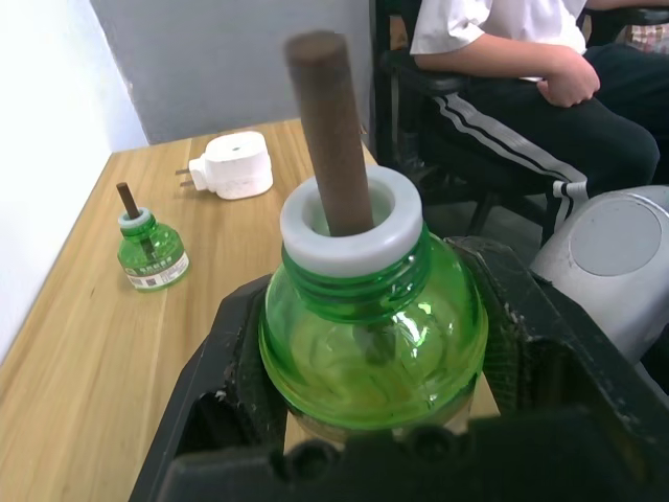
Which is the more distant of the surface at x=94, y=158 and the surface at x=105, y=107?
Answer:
The surface at x=105, y=107 is the farther one.
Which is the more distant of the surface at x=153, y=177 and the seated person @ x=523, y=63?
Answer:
The seated person @ x=523, y=63 is the farther one.
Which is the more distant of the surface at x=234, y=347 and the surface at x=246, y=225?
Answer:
The surface at x=246, y=225 is the farther one.
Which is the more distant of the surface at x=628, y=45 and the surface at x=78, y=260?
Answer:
The surface at x=628, y=45 is the farther one.
